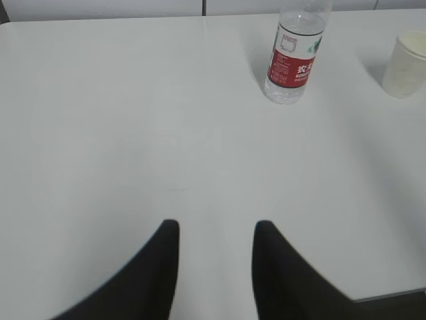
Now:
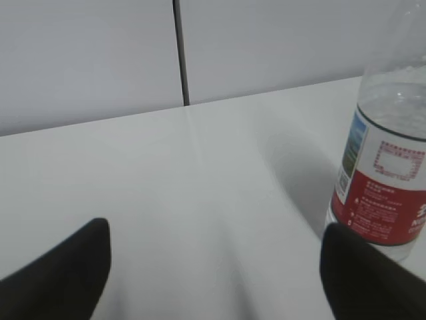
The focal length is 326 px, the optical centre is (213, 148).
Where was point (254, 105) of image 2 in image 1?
[248, 20]
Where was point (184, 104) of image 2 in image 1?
[202, 14]
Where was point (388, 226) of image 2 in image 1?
[285, 76]
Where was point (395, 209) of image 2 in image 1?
[287, 67]
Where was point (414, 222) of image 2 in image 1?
[296, 75]
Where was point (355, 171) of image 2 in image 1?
[275, 49]
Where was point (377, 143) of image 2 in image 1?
[282, 35]
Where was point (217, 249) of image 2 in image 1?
[210, 88]
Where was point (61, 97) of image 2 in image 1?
out of view
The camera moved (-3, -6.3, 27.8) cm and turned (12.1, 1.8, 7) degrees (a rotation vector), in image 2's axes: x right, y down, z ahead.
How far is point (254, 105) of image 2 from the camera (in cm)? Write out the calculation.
Same point in image 1: (248, 20)
Lens distortion: small
Without the rotation = (248, 20) rotated by (-12.1, -1.8, -7) degrees = (225, 92)
Disparity in x = 225 - 254 = -29 px
Pixels from centre = 225 - 213 = 12 px
Depth = (focal length * move right - pixels from centre * move ahead) / disparity = (326 * (-3) - 12 * 27.8) / (-29) = (-978 - 333.6) / (-29) = -1311.6 / (-29) = 45.2 cm
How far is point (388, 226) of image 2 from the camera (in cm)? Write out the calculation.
Same point in image 1: (285, 76)
Lens distortion: small
Without the rotation = (285, 76) rotated by (-12.1, -1.8, -7) degrees = (268, 139)
Disparity in x = 268 - 388 = -120 px
Pixels from centre = 268 - 213 = 55 px
Depth = (focal length * move right - pixels from centre * move ahead) / disparity = (326 * (-3) - 55 * 27.8) / (-120) = (-978 - 1529) / (-120) = -2507 / (-120) = 20.9 cm
